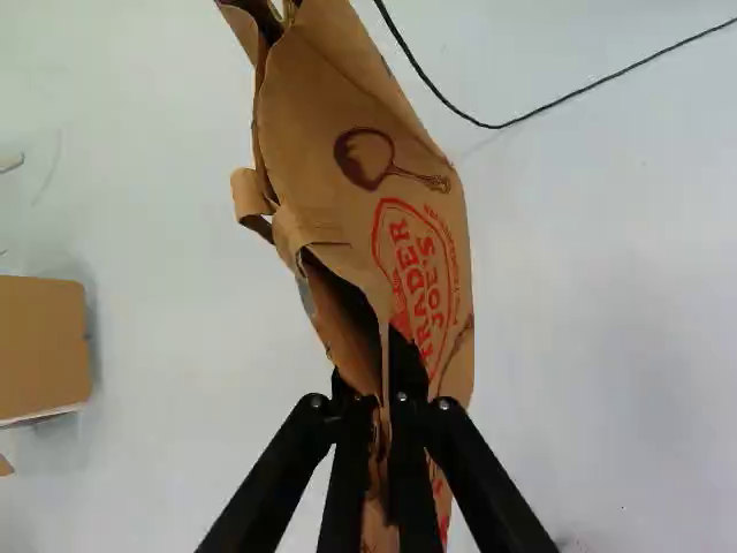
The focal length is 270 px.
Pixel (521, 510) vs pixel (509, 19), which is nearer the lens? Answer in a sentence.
Between pixel (509, 19) and pixel (521, 510), the nearer to the camera turns out to be pixel (521, 510).

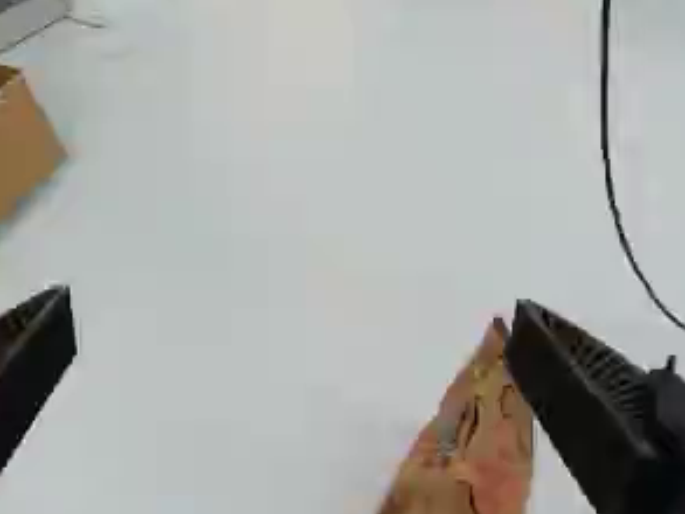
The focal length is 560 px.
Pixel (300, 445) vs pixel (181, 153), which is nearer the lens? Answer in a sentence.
Between pixel (181, 153) and pixel (300, 445), the nearer to the camera turns out to be pixel (300, 445).

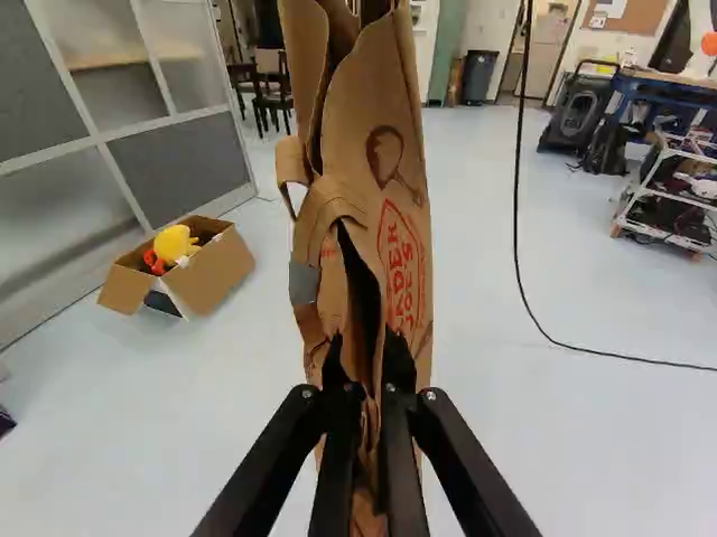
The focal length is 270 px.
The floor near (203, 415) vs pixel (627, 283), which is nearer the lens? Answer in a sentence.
Between pixel (627, 283) and the floor near (203, 415), the nearer to the camera turns out to be the floor near (203, 415).

